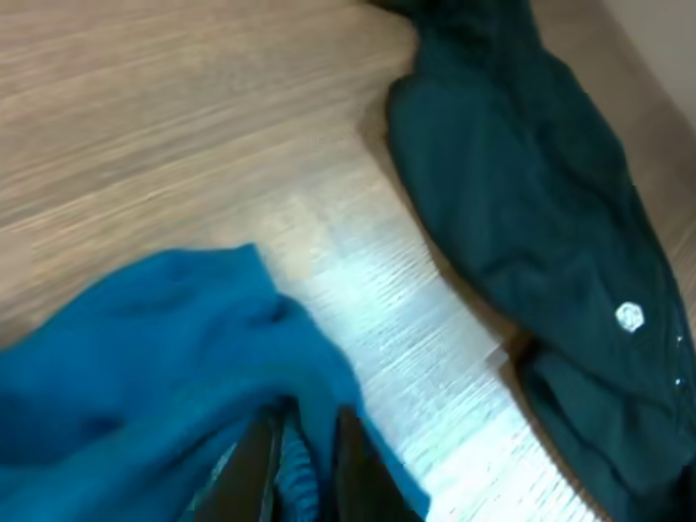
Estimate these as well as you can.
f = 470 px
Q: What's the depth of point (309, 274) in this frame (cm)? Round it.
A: 29
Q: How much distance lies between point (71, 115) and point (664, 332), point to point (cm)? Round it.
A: 44
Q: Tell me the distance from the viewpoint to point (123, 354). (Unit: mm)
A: 207
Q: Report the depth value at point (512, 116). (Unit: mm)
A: 373
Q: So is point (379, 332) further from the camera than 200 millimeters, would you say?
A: Yes.
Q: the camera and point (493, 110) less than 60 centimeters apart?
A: Yes.
